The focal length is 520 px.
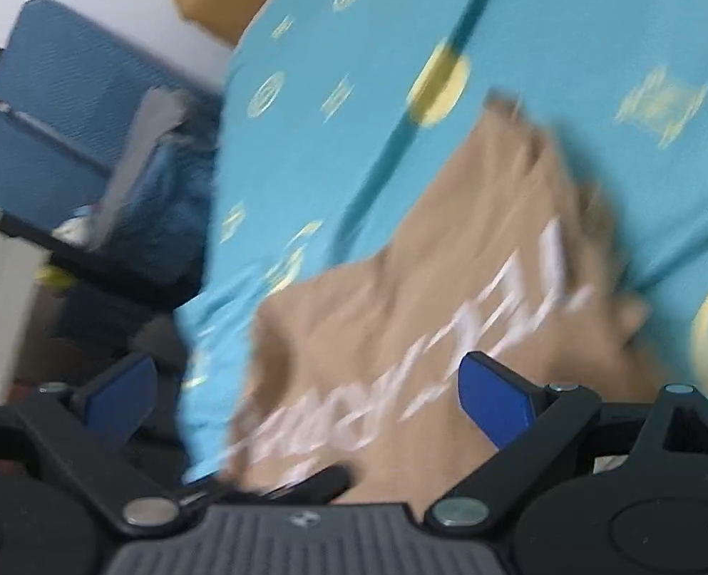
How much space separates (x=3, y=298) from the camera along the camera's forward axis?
745 mm

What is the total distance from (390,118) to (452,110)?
6.1cm

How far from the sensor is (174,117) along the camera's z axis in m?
1.056

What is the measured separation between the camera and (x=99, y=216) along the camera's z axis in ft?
4.241

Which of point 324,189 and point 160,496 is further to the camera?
point 324,189

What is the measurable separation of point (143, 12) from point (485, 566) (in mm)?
1468

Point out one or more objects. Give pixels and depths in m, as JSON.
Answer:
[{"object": "blue chair", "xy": [64, 113], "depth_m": 1.308}]

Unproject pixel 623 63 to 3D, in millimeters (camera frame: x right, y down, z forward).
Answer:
(144, -112, 234)

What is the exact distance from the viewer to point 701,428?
76mm

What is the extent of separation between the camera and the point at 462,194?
0.904ft

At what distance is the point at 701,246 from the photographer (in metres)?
0.180

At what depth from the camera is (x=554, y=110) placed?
26.3 centimetres

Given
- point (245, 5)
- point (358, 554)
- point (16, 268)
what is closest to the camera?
point (358, 554)

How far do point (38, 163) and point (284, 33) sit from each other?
117.1cm

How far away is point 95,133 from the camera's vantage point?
1.380m

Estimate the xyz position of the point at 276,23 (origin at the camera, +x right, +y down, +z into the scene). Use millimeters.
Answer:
(-104, -368, 670)

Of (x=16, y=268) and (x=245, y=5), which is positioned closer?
(x=16, y=268)

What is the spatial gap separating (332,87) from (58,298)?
3.974ft
